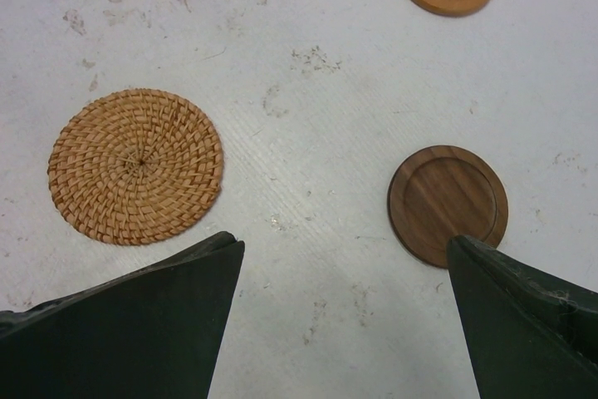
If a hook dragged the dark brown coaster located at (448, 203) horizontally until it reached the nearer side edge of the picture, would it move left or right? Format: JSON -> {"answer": "right"}
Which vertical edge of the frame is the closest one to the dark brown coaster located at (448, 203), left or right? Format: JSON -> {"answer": "right"}
